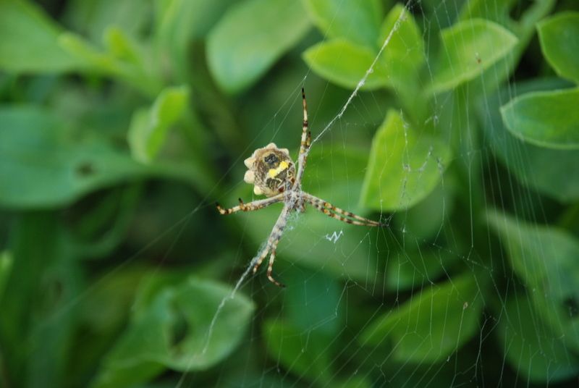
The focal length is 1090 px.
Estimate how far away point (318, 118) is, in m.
0.236
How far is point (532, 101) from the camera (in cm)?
18.8
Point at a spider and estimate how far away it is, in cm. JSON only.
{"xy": [286, 191], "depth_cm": 23.4}
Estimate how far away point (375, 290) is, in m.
0.219
